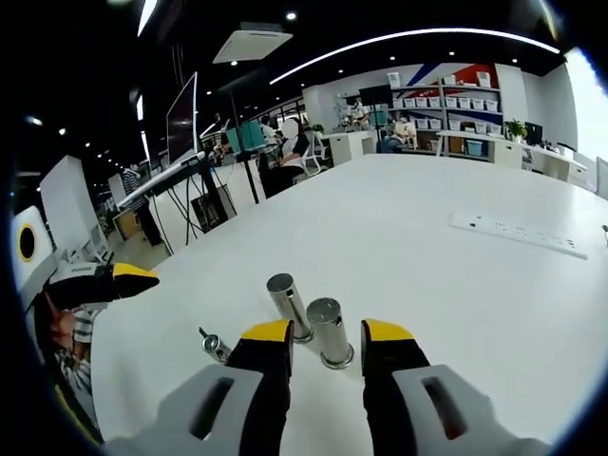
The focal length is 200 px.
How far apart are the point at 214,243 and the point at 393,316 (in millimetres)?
338

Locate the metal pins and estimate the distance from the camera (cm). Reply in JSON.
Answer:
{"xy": [328, 333], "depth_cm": 10.4}

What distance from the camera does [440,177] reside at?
46.1 cm

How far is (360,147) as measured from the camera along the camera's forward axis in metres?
3.322

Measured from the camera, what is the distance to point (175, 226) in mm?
1579

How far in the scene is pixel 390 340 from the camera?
0.244ft

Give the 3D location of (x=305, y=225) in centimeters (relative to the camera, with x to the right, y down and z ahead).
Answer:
(-1.9, -1.2, 34.8)

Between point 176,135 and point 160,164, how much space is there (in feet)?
12.725

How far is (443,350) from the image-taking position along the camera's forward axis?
0.374 ft

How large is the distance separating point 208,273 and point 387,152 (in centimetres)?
397.7

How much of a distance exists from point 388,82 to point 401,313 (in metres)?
5.756

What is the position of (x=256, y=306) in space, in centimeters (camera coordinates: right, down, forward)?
(-6.4, 8.0, 20.0)

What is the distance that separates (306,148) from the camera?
235.7cm

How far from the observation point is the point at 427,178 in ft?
1.542

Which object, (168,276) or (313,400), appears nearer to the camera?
(313,400)

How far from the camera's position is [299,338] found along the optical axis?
0.153 m

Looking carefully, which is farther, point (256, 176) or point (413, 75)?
point (413, 75)

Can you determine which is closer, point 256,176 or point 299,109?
point 256,176
